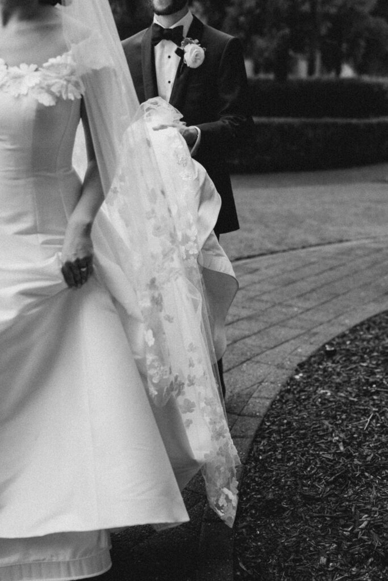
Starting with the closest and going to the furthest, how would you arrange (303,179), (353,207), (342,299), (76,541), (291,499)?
(76,541) < (291,499) < (342,299) < (353,207) < (303,179)

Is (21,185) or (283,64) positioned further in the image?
(283,64)

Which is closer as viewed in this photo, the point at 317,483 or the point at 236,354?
the point at 317,483

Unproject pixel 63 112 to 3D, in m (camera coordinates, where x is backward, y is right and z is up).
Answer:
(-2.43, -0.40, 0.55)

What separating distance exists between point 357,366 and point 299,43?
50.8ft

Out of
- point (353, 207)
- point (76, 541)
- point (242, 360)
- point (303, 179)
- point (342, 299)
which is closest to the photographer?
point (76, 541)

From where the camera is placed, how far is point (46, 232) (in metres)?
2.51

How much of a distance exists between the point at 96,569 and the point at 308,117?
19.0 m

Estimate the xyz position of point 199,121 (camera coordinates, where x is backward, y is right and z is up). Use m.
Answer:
(-3.62, 0.02, 0.78)

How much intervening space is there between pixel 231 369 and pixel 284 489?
1.45 metres

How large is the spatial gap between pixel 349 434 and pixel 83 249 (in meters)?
1.92

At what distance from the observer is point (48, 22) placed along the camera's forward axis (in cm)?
248

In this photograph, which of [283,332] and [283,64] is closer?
[283,332]

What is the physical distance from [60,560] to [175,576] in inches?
19.3

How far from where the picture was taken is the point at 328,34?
1972 centimetres

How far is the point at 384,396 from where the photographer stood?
428cm

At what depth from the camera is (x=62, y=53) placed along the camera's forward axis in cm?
246

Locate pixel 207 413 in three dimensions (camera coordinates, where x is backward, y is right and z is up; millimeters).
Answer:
(-2715, 47, -424)

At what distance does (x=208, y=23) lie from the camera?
61.1ft

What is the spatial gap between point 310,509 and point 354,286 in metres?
3.77

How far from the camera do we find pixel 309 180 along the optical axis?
54.1 ft

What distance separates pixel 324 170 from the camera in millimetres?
18891

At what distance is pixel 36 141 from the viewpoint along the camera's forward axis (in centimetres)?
241
